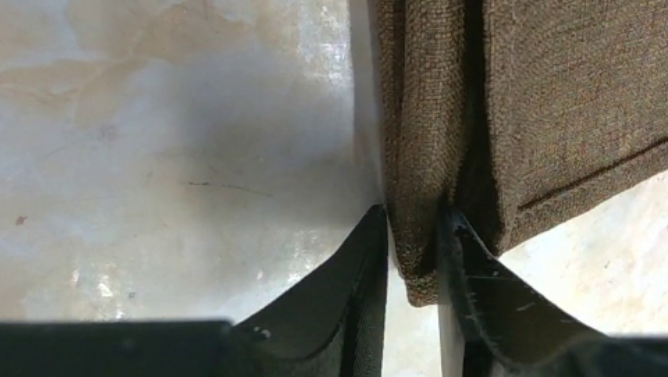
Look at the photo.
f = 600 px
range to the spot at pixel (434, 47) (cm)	12
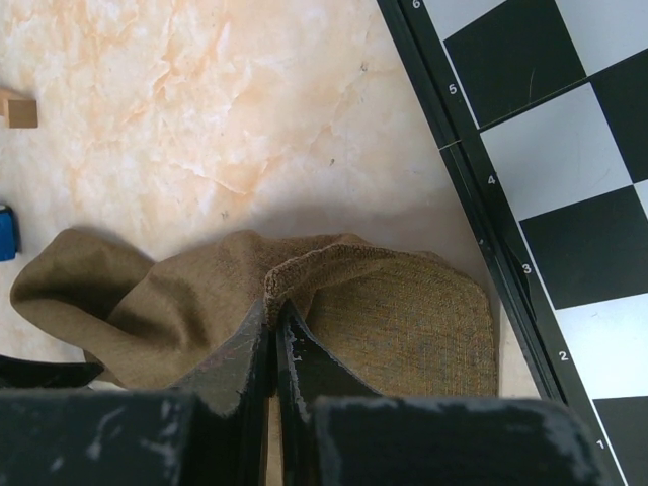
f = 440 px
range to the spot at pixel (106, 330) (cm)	31
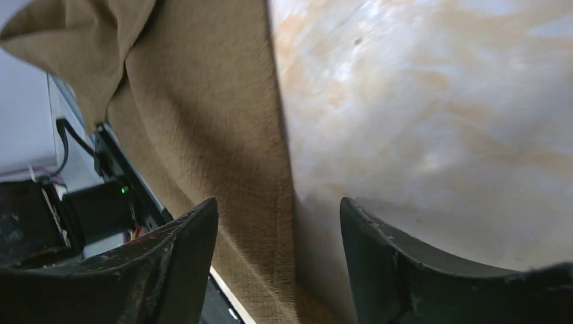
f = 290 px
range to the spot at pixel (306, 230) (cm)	18
